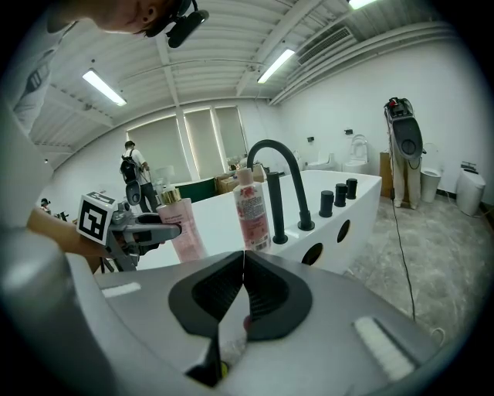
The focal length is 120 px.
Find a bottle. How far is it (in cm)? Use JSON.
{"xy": [249, 198], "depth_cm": 23.1}
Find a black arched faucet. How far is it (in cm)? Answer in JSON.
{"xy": [306, 224], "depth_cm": 31.4}
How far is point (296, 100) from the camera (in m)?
2.677
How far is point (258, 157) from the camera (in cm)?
350.3
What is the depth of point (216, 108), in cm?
288.2
